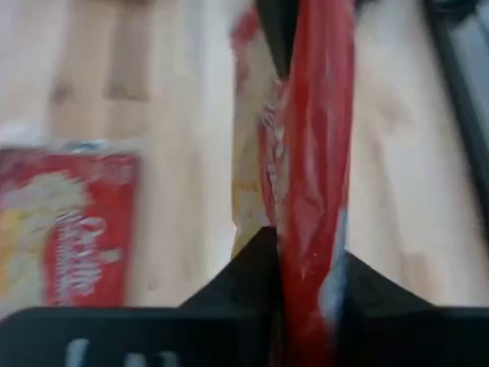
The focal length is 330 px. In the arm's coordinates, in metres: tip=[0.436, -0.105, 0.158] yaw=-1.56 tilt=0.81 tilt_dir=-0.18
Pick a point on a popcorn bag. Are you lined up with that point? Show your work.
Popcorn bag: at (44, 255)
Going straight down, the gripper lands at: (288, 241)
Error right in the picture ≈ -0.133 m
Error up in the picture ≈ 0.022 m, ignoring height (the point only appears below the landing spot because of the viewpoint)
Picture right, in the arm's axes = (cos(yaw), sin(yaw)) = (cos(-1.56), sin(-1.56)) = (0.011, -1.000)
Picture up, in the arm's axes = (-sin(yaw), cos(yaw)) = (1.000, 0.011)
Move = error right × picture right + error up × picture up = -0.133 × (0.011, -1.000) + 0.022 × (1.000, 0.011) = (0.021, 0.133) m
Target = tip + move = (0.436, -0.105) + (0.021, 0.133) = (0.457, 0.028) m
Length of the move = √(0.021² + 0.133²) = 0.135 m
Lined up (within 0.02 m)? 0.135 ≥ 0.02, so no
